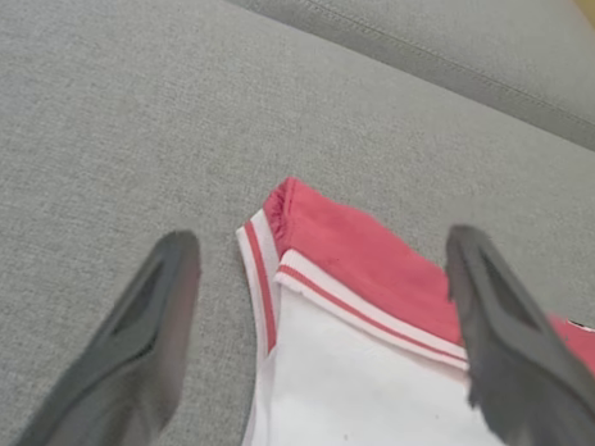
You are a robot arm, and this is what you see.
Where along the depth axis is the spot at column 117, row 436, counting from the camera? 7.4cm
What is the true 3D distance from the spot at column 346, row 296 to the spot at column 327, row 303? 0.8cm
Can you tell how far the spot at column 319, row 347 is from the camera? 22.8cm
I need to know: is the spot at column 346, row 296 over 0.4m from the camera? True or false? false
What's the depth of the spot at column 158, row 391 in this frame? 8.4cm
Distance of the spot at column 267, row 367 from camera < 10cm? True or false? false
